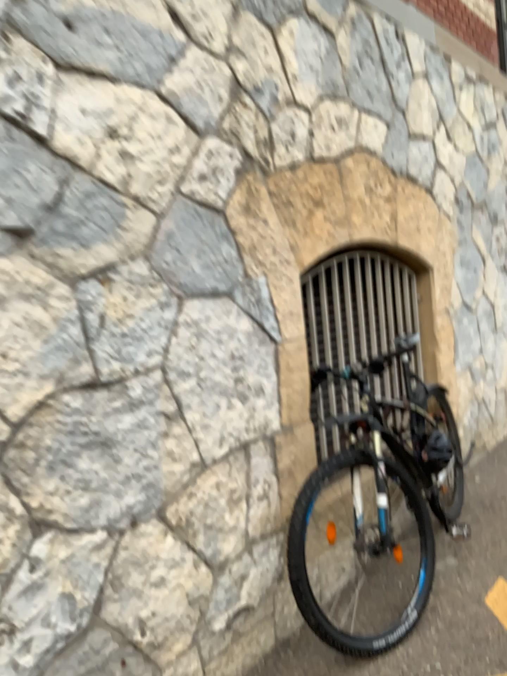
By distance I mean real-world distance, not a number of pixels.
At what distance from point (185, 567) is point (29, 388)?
80 centimetres

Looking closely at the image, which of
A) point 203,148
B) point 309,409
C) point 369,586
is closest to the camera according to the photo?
point 203,148

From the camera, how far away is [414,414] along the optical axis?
9.09 feet

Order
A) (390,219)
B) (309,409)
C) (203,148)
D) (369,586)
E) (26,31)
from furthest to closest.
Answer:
(390,219), (369,586), (309,409), (203,148), (26,31)

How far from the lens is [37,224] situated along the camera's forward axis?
1.46 metres

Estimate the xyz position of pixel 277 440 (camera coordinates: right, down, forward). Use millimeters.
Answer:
(97, 429, 2203)

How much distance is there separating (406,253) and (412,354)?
56cm

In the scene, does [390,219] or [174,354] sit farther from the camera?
[390,219]

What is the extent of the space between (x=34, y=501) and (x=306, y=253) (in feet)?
4.72

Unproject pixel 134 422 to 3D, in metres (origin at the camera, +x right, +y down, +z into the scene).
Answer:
(-0.35, 0.27, 1.69)

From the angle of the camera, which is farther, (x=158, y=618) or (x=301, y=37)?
(x=301, y=37)

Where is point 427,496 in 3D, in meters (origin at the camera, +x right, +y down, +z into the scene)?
(0.74, 0.70, 2.40)

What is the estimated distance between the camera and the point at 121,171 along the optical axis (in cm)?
167

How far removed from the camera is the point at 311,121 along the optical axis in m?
2.44

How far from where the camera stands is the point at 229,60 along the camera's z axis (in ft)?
6.70

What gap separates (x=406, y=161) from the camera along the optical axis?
3.14 meters

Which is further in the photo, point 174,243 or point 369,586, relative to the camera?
point 369,586

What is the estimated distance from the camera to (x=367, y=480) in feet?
7.77

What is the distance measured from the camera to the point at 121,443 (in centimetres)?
165

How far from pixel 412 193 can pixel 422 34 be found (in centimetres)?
100

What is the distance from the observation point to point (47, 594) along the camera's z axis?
4.78ft

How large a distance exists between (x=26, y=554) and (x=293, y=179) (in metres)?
1.65

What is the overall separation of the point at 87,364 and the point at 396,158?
7.13 ft
